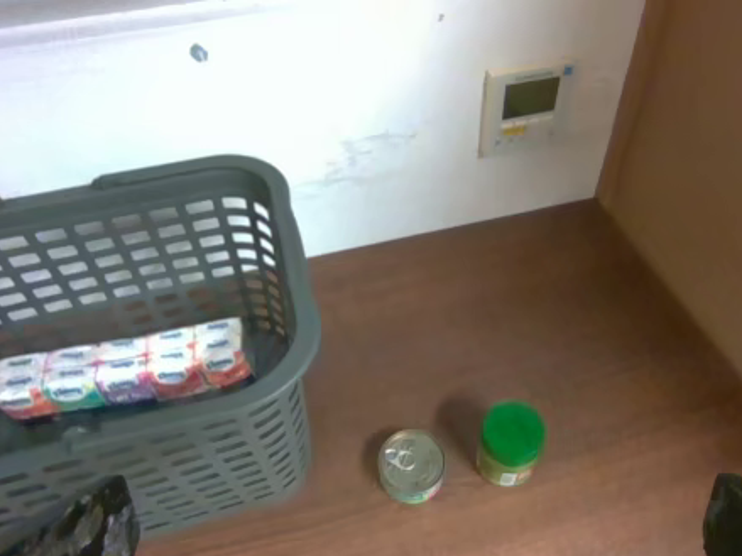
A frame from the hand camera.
Can I get the width of the container @ <514, 430>? Give it in inches. Reply in plain English.
About 2.4 inches across.

Along its longest axis, how long is the container @ <514, 430>? Give it in inches. Reply in plain English.
It's about 3.8 inches long.

